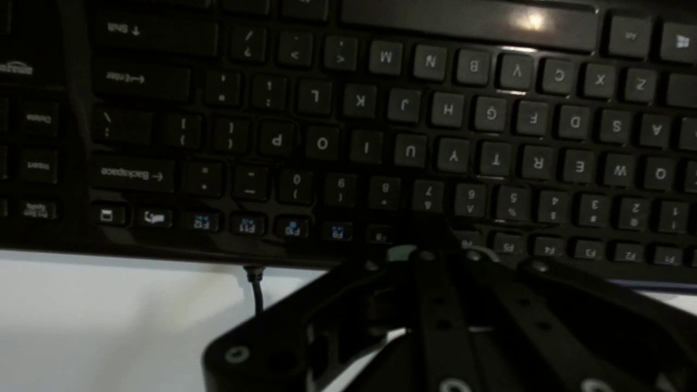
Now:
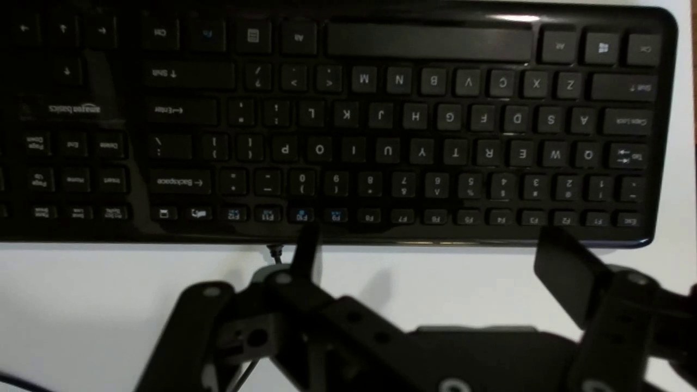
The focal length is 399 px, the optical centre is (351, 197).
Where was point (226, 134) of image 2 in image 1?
[200, 115]
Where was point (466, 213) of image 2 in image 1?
[505, 239]
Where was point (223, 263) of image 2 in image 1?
[185, 287]
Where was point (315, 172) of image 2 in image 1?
[313, 173]
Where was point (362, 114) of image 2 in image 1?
[380, 101]
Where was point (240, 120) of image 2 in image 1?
[221, 98]
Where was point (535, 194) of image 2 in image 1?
[592, 219]
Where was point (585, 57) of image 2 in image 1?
[661, 53]
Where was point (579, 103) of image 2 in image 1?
[651, 108]
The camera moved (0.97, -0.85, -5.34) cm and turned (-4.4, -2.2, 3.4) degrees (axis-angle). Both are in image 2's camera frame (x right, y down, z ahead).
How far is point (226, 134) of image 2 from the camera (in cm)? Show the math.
In image 1: (200, 115)
Lens distortion: small
Corrected for the turn = (200, 115) rotated by (4.4, 2.2, -3.4) degrees = (209, 93)
Shift in y = 93 − 134 = -41 px
Pixels from centre = 93 − 197 = -104 px
Depth = (focal length × move down − pixels from centre × move ahead) / shift = (399 × (-0.85) − (-104) × (-5.34)) / (-41) = (-339.15 − 555.36) / (-41) = -894.51 / (-41) = 21.8 cm
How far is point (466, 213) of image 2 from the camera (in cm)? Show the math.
In image 1: (505, 239)
Lens distortion: small
Corrected for the turn = (505, 239) rotated by (4.4, 2.2, -3.4) degrees = (524, 199)
Shift in x = 524 − 466 = 58 px
Pixels from centre = 524 − 351 = 173 px
Depth = (focal length × move right − pixels from centre × move ahead) / shift = (399 × 0.97 − 173 × (-5.34)) / 58 = (387.03 − (-923.82)) / 58 = 1310.85 / 58 = 22.6 cm
